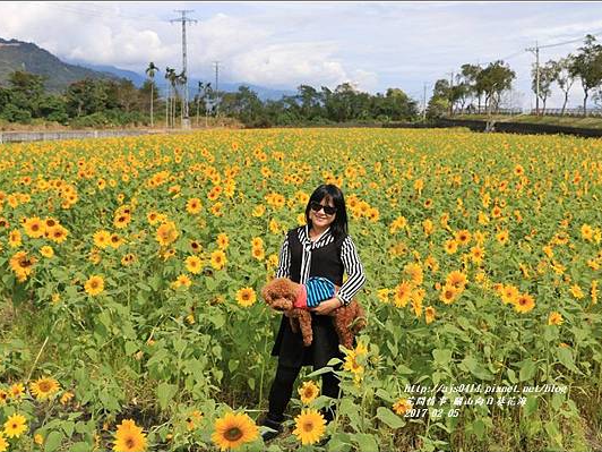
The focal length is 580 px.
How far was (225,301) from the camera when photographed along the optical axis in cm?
322

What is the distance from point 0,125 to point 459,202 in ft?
148

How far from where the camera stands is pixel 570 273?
3693 millimetres

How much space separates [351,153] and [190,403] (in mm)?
11505

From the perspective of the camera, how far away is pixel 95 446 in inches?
90.4

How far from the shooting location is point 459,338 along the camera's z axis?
9.59 ft

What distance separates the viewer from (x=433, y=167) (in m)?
11.3

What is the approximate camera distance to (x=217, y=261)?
345cm

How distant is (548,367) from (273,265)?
165 cm

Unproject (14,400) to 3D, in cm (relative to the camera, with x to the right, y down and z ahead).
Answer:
(-122, 74, 244)

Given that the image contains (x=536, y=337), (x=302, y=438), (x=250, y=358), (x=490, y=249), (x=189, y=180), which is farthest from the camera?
(x=189, y=180)

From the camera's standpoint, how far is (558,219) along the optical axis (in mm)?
5679

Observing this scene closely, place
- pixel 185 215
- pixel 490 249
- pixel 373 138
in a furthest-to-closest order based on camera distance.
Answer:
pixel 373 138
pixel 185 215
pixel 490 249

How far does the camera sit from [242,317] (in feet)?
10.8

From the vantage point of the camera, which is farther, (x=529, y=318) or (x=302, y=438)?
(x=529, y=318)

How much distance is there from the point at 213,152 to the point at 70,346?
9827mm

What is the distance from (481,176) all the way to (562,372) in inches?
263

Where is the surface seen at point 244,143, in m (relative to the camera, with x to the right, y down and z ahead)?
(-1.71, -2.52, 17.60)

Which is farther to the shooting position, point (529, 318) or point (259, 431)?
point (529, 318)

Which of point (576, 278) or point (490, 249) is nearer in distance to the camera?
point (576, 278)

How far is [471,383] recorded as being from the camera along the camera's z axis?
9.50ft

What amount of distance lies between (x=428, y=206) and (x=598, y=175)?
472cm

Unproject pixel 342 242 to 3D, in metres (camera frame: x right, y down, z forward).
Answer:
(0.21, 0.09, 2.99)
